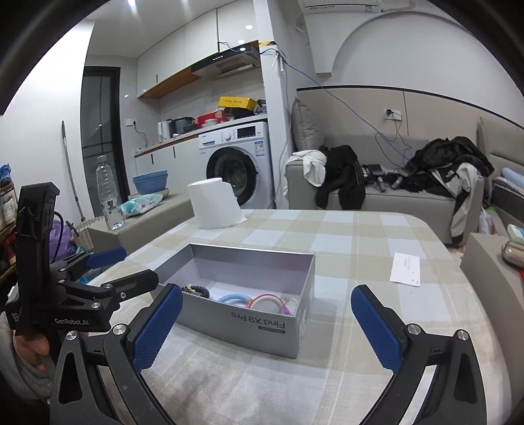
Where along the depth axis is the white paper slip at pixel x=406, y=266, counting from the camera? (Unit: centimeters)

About 26.4 cm.

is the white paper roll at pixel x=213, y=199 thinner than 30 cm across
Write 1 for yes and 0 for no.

1

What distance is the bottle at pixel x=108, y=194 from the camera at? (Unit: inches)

About 17.3 in.

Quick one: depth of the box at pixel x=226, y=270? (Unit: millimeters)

About 277 mm.

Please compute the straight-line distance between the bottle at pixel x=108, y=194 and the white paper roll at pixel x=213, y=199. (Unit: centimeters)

About 32.7 cm.

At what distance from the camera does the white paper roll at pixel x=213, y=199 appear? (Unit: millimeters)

About 495 mm.

